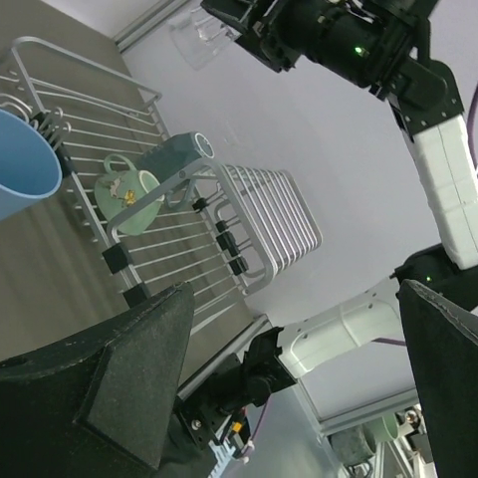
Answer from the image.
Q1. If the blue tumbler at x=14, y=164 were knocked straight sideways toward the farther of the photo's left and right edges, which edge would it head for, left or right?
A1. right

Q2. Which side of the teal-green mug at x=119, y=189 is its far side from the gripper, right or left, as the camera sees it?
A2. left

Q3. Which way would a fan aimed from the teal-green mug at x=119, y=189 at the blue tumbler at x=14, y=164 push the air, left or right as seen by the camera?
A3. left

